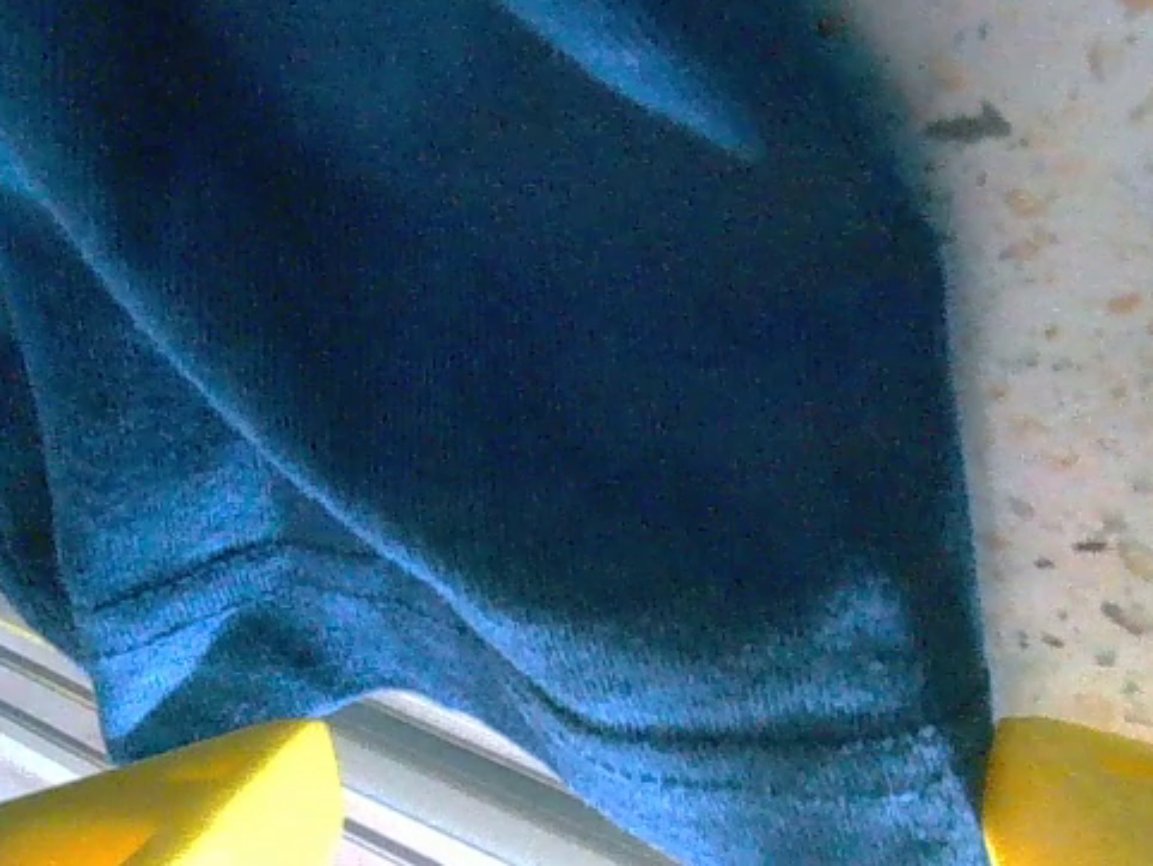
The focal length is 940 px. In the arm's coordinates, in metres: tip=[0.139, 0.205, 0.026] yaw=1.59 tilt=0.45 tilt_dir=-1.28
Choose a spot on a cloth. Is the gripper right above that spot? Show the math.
Cloth: pixel (410, 281)
Spot straight below the gripper: (658, 764)
Gap right in the picture ≈ -0.026 m
Gap up in the picture ≈ 0.046 m
Picture right, in the arm's axes = (cos(yaw), sin(yaw)) = (cos(1.59), sin(1.59)) = (-0.019, 1.000)
Picture up, in the arm's axes = (-sin(yaw), cos(yaw)) = (-1.000, -0.019)
Move = gap right * picture right + gap up * picture up = -0.026 * (-0.019, 1.000) + 0.046 * (-1.000, -0.019) = (-0.046, -0.027) m
Goal = tip + move = (0.139, 0.205) + (-0.046, -0.027) = (0.093, 0.178) m
Distance to move = sqrt((-0.046)^2 + (-0.027)^2) = 0.053 m
Lined up (within 0.02 m)? 0.053 >= 0.02, so no
